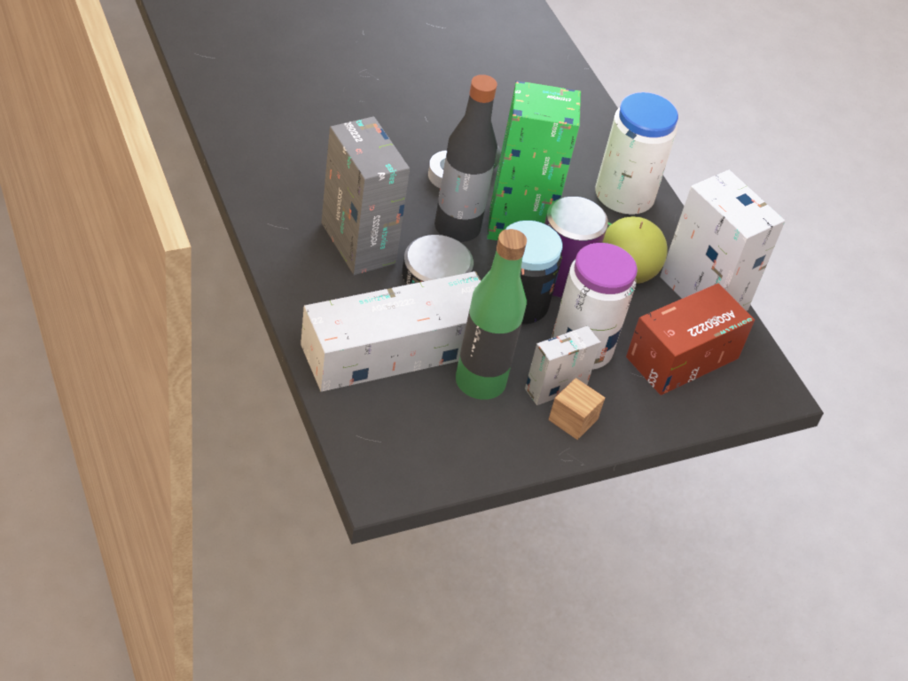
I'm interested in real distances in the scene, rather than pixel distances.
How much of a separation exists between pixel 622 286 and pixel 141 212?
0.62 m

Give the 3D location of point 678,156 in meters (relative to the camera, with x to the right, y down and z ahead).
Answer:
(0.467, -0.382, 3.012)

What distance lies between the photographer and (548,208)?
68.55 inches

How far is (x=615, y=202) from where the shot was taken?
6.217 feet

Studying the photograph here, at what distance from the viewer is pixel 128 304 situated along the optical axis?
1.36 meters

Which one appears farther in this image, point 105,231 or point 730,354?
point 730,354

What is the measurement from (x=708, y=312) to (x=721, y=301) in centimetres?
2.6

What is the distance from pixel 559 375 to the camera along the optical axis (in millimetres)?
1650

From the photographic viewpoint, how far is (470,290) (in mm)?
1687

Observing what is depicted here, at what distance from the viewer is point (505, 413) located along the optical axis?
1661 millimetres

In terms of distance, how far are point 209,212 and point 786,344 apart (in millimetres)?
1106

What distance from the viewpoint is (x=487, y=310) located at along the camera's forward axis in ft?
5.14

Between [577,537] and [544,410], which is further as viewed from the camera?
[577,537]

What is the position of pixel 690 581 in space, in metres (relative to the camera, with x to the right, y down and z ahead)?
(0.378, 0.385, 2.317)

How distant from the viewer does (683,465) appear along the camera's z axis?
97.31 inches

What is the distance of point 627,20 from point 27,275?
1520 millimetres

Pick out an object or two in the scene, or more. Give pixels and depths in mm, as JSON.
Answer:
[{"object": "can", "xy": [435, 259], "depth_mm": 1761}, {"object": "box", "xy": [534, 154], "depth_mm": 1736}]

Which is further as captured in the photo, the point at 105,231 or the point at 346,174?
the point at 346,174
